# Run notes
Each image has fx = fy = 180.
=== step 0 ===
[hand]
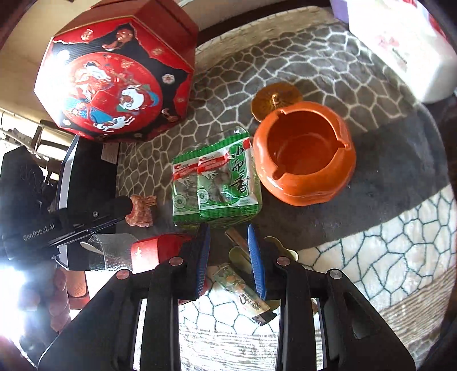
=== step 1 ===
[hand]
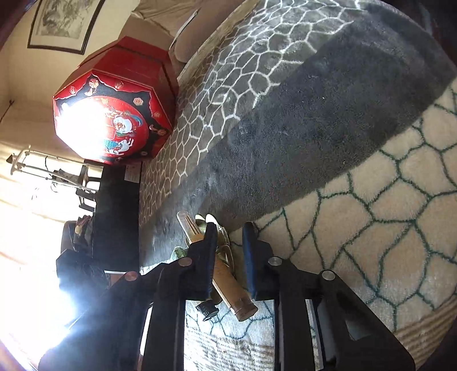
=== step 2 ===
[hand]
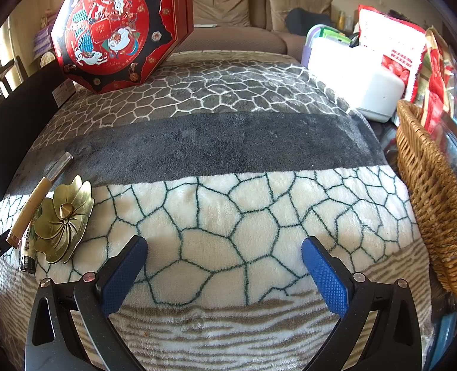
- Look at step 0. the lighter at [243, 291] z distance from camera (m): 0.15
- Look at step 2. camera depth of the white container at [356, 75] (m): 0.18
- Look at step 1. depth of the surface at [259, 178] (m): 0.13
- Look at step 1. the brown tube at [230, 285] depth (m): 0.10
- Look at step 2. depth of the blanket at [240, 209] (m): 0.13
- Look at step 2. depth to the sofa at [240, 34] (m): 0.72
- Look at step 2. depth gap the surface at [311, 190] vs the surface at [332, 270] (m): 0.07
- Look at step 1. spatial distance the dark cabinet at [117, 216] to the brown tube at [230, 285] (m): 0.38
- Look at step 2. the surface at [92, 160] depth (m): 0.15
